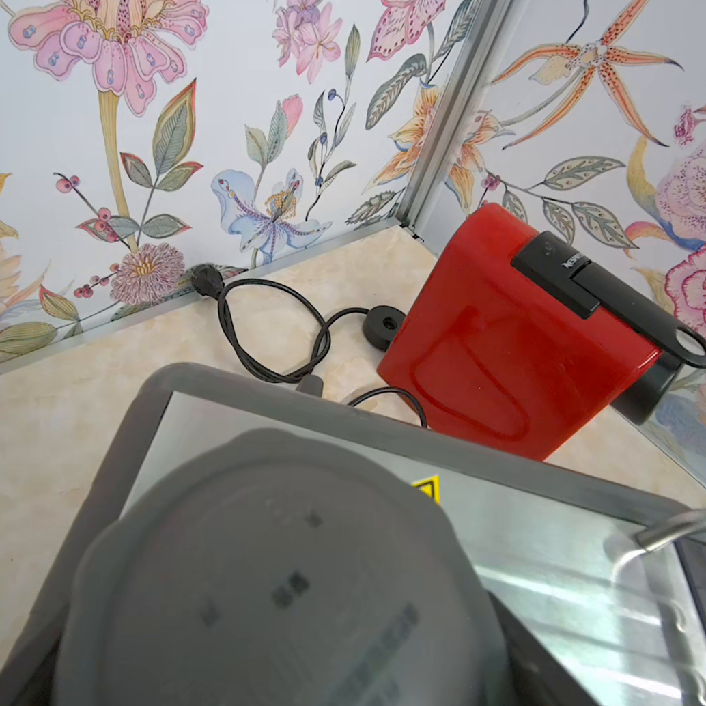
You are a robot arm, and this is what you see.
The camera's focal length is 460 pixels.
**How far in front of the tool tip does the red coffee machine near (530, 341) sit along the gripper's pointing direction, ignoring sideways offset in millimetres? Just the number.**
291

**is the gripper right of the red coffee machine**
no

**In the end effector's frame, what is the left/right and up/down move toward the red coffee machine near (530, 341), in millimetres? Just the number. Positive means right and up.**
208, -74

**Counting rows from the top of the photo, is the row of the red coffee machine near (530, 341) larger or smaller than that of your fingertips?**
smaller

